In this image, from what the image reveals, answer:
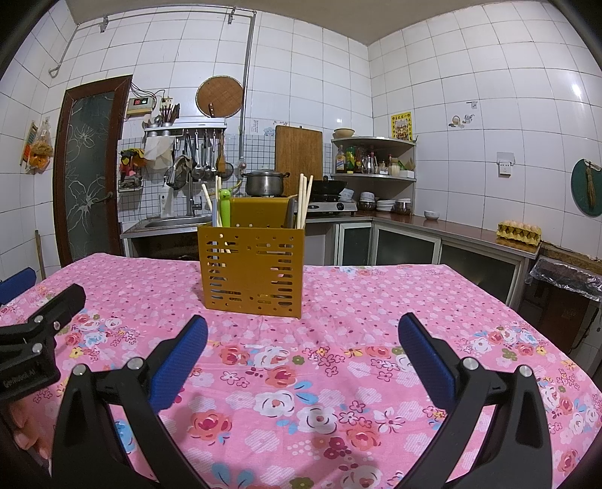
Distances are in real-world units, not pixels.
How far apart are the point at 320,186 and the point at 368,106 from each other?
1320 millimetres

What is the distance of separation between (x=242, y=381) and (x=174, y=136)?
1.58 metres

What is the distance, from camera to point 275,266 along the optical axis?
31.2 cm

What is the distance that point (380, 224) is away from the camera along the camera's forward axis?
1.49m

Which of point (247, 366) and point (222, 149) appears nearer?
point (247, 366)

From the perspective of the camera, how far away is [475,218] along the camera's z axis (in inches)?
52.90

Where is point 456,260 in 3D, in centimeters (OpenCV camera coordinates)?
(83.3, 7.0, 104.6)

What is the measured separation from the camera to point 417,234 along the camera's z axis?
48.31 inches

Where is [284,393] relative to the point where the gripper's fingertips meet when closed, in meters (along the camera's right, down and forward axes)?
(-0.018, 0.103, 0.060)

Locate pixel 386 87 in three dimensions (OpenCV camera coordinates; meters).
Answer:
(0.856, -1.616, 1.829)

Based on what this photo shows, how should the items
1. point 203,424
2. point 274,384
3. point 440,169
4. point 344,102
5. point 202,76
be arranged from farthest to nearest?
point 344,102, point 440,169, point 202,76, point 274,384, point 203,424

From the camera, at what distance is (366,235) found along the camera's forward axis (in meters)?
1.56

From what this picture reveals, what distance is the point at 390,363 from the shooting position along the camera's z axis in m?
0.23

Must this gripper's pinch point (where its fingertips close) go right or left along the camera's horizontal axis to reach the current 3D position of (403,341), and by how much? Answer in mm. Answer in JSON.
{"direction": "right", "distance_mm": 45}

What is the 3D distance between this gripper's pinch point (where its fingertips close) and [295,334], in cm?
17.4

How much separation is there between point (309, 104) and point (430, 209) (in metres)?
1.37

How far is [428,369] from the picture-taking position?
2.65 inches

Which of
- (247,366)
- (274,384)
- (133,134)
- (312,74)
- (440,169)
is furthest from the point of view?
(312,74)

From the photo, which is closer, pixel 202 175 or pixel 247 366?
pixel 247 366

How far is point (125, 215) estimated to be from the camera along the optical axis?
1.29m

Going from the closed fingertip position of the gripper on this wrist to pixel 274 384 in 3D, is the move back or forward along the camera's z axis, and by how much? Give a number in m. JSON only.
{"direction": "forward", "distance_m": 0.072}

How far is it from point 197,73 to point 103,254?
155.1 centimetres

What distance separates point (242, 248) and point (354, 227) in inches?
49.80

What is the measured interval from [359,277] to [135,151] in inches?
58.94

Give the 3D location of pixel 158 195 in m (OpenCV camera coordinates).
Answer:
(-1.009, -0.363, 1.375)

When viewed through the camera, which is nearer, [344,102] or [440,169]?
[440,169]

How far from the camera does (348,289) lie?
1.391ft
